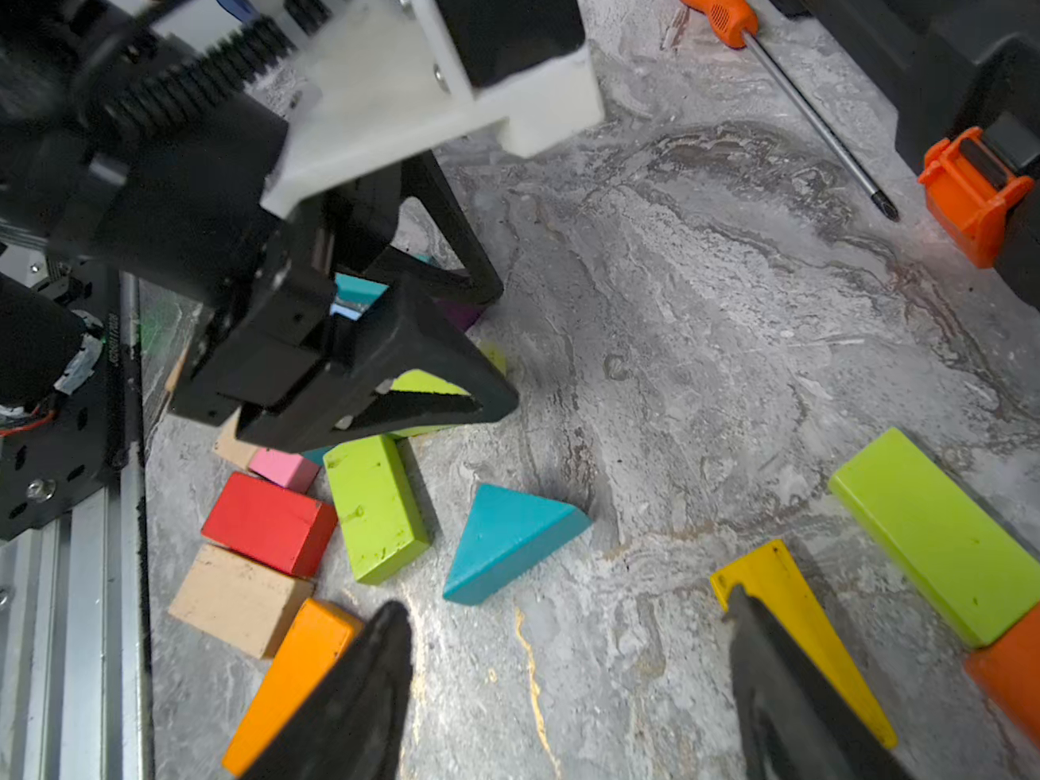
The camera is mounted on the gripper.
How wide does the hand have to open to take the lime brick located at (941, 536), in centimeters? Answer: I'd say 3.3 cm.
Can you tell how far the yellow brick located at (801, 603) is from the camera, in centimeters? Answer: Roughly 17.6 cm.
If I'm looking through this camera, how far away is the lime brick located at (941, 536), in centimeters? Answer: The lime brick located at (941, 536) sits about 17.6 cm away.
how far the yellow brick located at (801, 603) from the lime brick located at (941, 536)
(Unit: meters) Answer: Just about 0.051 m.
